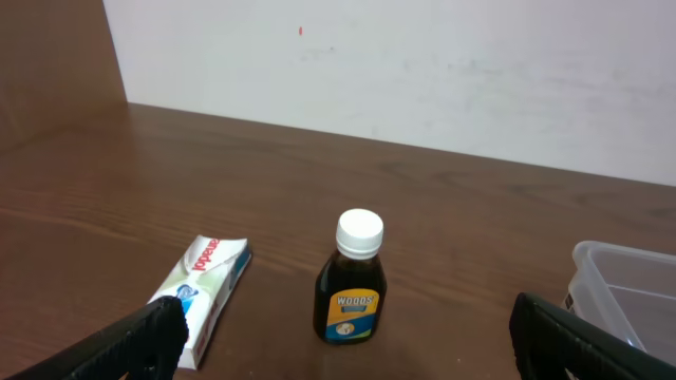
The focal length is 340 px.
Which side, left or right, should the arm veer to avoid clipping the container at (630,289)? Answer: Left.
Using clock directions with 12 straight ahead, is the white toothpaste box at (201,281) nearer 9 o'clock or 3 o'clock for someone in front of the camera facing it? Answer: 3 o'clock.
